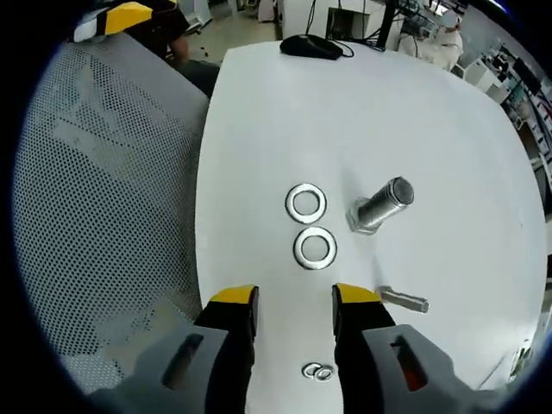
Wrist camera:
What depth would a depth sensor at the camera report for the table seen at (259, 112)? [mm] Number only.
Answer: 196
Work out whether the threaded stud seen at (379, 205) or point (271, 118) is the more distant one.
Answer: point (271, 118)
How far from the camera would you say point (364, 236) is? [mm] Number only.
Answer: 149
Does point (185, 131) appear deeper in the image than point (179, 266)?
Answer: yep
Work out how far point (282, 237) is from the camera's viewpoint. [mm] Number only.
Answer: 152
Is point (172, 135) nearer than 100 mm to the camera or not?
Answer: nope
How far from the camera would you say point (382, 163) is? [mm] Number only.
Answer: 171
